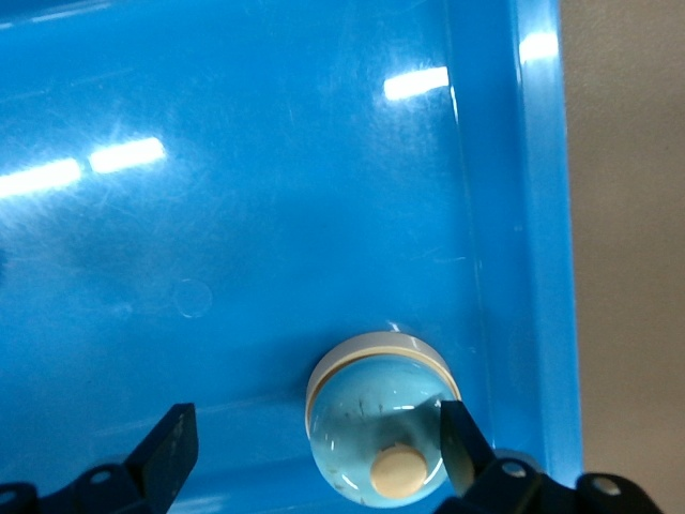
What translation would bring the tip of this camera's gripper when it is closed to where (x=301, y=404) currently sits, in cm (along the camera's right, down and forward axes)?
(-0.8, 0.4, 1.7)

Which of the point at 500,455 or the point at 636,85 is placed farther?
the point at 500,455

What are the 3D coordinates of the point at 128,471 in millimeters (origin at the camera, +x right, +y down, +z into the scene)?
(-58, 58, 111)

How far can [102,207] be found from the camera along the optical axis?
6.14 inches

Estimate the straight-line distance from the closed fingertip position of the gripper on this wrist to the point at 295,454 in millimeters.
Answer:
40

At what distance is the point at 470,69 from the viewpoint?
0.454 feet

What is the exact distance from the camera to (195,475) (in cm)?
18.9

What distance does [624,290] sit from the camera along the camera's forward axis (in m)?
0.171

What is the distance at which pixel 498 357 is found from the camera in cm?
16.7

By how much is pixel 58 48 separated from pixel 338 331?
0.144 m

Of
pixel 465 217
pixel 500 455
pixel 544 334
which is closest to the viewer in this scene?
pixel 544 334

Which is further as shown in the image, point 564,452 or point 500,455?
point 500,455

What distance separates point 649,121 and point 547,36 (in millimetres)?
70

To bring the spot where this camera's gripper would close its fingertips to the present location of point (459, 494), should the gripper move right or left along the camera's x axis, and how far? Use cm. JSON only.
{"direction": "right", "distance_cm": 4.5}

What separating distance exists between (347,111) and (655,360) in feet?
0.554

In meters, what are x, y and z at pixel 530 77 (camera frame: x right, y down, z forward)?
(0.053, -0.052, 0.118)

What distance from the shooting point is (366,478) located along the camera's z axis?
5.61 inches

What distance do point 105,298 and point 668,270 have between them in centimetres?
23.0

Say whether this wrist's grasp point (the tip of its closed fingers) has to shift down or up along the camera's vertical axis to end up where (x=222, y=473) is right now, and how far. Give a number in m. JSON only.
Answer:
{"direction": "down", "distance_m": 0.039}

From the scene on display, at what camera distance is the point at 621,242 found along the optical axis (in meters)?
0.165

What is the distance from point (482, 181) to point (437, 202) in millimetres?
18

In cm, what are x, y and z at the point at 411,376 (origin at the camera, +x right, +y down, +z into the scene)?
(2.4, 4.3, 15.0)

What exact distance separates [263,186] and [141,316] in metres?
0.074

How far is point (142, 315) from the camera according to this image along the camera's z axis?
168mm

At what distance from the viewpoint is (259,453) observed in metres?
0.187

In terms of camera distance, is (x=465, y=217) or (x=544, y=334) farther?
(x=465, y=217)

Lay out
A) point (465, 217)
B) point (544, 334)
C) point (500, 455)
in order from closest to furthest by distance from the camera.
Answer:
1. point (544, 334)
2. point (465, 217)
3. point (500, 455)
